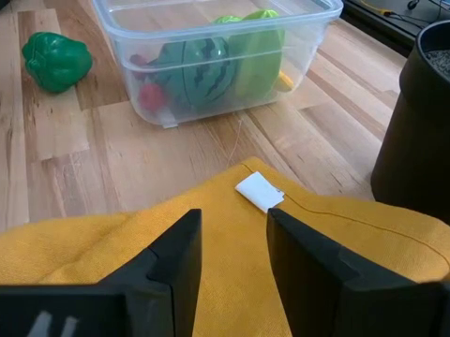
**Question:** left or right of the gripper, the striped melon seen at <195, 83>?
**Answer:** From the hand's current position, the striped melon seen at <195, 83> is to the left.

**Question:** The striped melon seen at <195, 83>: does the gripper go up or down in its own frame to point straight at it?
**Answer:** In the tool frame, pointing straight at the striped melon seen at <195, 83> requires the gripper to move up.

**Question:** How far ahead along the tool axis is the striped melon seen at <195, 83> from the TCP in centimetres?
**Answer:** The gripper's remaining advance to be level with the striped melon seen at <195, 83> is 13.5 cm.

